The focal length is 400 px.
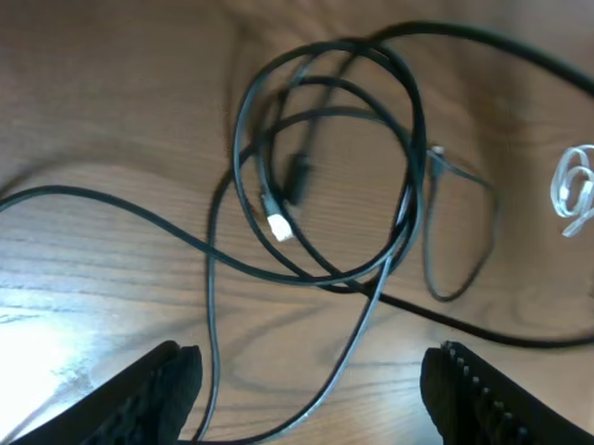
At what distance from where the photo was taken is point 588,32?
1.675 feet

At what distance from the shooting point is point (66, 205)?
0.218 meters

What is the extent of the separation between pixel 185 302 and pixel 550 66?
49.5 centimetres

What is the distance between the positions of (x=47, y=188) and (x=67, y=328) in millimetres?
79

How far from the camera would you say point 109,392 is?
0.069 metres

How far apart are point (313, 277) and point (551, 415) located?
0.849 feet

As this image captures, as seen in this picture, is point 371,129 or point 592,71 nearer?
point 371,129

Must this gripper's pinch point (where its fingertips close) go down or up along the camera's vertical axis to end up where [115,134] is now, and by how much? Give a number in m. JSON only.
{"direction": "up", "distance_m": 0.083}

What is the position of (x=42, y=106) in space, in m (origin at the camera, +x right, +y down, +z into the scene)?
(-0.127, -0.058, 0.205)

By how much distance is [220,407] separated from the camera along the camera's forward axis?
293 millimetres

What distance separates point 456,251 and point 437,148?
11.7 cm

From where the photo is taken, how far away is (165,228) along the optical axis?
0.818 ft

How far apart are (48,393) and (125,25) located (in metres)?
0.208

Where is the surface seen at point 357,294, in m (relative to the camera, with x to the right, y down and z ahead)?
(0.053, 0.063, 0.351)

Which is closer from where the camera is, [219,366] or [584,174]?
[219,366]

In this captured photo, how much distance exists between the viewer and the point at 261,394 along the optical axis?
0.312 m

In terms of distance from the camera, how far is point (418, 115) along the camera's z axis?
35.8cm

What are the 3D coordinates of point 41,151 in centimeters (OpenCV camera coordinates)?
(-13.0, -3.6, 20.8)

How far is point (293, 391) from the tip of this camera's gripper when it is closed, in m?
0.256

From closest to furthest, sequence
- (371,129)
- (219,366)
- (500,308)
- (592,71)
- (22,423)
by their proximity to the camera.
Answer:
(22,423), (219,366), (371,129), (500,308), (592,71)

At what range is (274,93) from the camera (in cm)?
27.5

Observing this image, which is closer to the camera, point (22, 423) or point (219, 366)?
point (22, 423)

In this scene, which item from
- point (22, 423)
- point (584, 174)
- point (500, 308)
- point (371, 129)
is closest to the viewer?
point (22, 423)

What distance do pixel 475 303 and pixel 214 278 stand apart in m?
0.334

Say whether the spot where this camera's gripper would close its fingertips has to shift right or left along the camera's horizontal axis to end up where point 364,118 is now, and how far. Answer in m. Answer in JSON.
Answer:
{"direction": "right", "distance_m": 0.052}

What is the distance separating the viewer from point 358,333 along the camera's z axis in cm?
35.8

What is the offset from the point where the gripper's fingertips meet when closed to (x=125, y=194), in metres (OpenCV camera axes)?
(-0.101, -0.050, 0.139)
